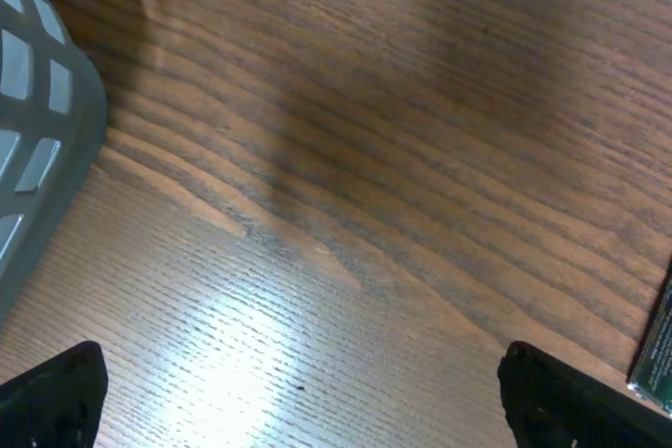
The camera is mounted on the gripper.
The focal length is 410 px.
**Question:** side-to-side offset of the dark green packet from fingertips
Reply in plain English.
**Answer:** I'd say 0.155 meters right.

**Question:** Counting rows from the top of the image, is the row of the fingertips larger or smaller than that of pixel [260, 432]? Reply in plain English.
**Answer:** The row number is smaller for the fingertips.

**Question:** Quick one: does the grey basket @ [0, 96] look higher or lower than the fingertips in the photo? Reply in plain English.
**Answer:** The grey basket @ [0, 96] is higher in the photo.

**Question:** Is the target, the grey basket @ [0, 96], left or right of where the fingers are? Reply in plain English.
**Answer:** I'm going with left.

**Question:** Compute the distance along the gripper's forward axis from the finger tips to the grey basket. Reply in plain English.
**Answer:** That'd be 0.052 meters.

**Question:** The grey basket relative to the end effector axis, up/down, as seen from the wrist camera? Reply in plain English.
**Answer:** 0.053 meters up in the wrist view.

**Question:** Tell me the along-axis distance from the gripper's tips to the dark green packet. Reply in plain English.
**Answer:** 0.055 meters more.

